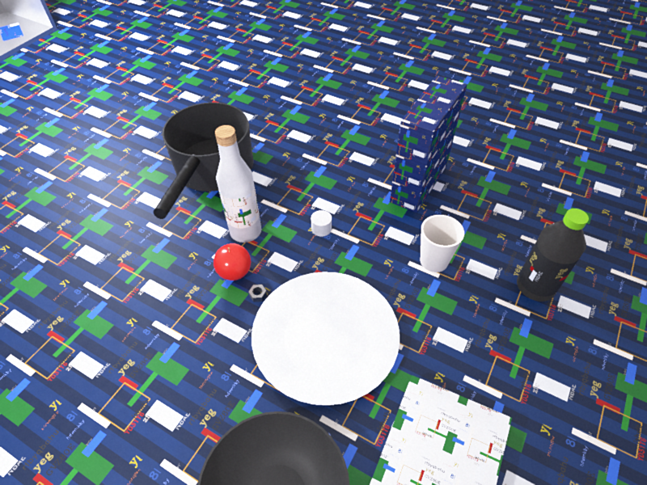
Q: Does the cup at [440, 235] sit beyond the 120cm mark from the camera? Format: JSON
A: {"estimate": false}
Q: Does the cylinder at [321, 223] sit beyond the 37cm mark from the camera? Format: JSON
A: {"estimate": true}
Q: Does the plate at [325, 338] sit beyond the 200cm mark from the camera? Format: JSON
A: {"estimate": false}
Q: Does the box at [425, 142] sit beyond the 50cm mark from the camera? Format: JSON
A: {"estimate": true}
